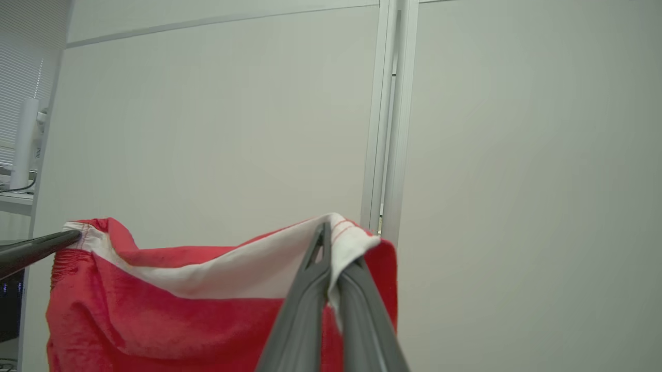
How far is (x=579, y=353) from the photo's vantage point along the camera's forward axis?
0.359 m

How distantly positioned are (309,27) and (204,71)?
0.279 m

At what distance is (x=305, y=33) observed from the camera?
548mm

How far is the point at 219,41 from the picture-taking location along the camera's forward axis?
610 mm

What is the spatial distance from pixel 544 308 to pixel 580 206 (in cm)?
16.6

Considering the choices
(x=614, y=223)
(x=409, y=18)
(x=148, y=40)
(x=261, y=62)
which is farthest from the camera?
(x=148, y=40)

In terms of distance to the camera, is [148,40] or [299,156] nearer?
[299,156]

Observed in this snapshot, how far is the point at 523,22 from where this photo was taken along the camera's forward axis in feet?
1.373

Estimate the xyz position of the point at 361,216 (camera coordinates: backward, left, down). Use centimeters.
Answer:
(-48.6, -5.9, 2.0)

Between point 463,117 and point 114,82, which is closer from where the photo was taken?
point 463,117

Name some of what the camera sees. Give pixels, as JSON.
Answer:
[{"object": "garment", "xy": [155, 320]}]

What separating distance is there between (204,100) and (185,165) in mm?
163

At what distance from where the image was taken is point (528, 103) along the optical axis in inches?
16.17

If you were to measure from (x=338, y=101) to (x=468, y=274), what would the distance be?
1.333 ft

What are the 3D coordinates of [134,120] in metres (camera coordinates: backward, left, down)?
(-0.655, 0.516, -0.227)

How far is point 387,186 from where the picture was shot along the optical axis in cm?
47.8

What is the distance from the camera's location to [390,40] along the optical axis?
49.5 centimetres

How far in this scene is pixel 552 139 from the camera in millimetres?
396
